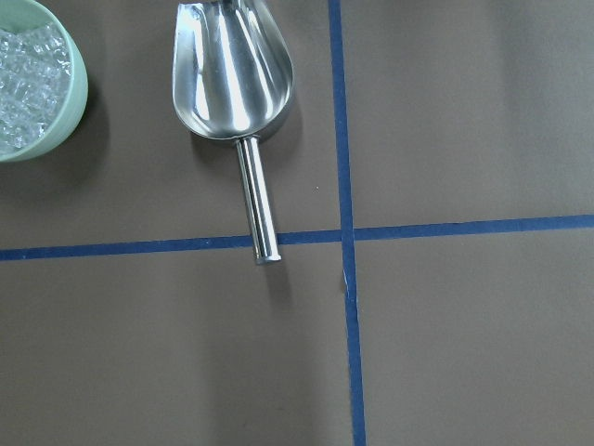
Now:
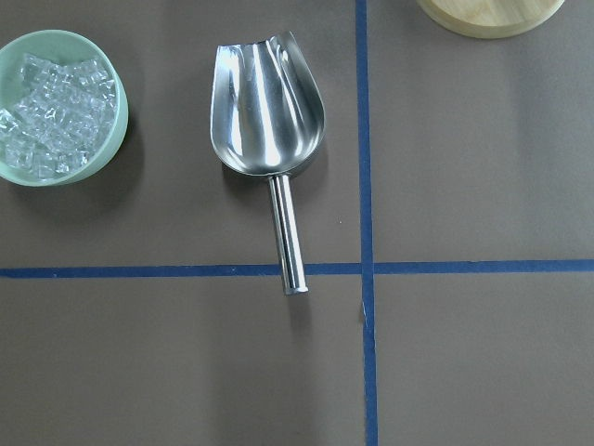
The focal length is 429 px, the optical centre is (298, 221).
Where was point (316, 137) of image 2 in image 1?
[285, 96]
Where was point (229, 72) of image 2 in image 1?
[192, 33]
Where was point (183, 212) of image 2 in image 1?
[152, 184]
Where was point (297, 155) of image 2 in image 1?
[267, 117]
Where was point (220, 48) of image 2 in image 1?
[181, 7]
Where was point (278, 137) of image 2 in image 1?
[248, 100]
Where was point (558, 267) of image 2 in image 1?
[549, 224]
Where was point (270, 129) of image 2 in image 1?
[238, 91]
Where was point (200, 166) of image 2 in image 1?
[168, 135]
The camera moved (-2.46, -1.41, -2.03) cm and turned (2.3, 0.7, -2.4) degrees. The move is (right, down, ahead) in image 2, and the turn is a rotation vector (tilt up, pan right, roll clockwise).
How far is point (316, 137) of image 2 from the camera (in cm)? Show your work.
Match in image 1: (285, 96)
Lens distortion: small
Corrected for the turn = (285, 96) rotated by (-2.3, -0.7, 2.4) degrees = (285, 114)
Disparity in x = 285 - 316 = -31 px
Pixels from centre = 285 - 298 = -13 px
Depth = (focal length * move right - pixels from centre * move ahead) / disparity = (429 * (-2.46) - (-13) * (-2.03)) / (-31) = (-1055.34 - 26.39) / (-31) = -1081.73 / (-31) = 34.9 cm
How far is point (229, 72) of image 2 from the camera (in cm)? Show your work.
Match in image 1: (192, 33)
Lens distortion: small
Corrected for the turn = (192, 33) rotated by (-2.3, -0.7, 2.4) degrees = (196, 48)
Disparity in x = 196 - 229 = -33 px
Pixels from centre = 196 - 298 = -102 px
Depth = (focal length * move right - pixels from centre * move ahead) / disparity = (429 * (-2.46) - (-102) * (-2.03)) / (-33) = (-1055.34 - 207.06) / (-33) = -1262.4 / (-33) = 38.3 cm
